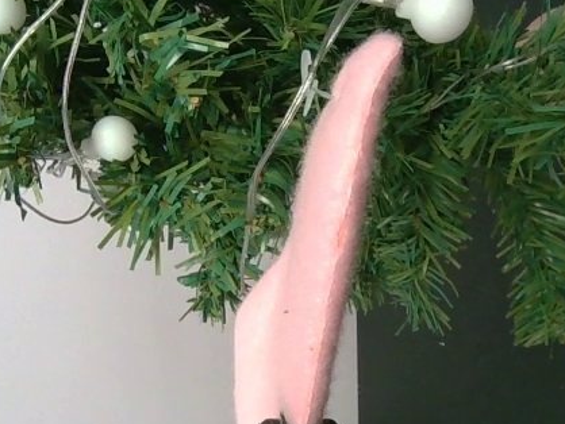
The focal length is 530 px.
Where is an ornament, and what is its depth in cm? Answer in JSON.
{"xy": [114, 134], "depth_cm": 17.4}
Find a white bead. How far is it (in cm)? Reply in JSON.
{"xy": [438, 8], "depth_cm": 14.3}
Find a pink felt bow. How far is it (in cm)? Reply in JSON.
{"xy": [291, 313], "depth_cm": 8.7}
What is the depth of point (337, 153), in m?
0.082
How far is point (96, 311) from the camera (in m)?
0.608
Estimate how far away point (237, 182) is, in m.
0.169
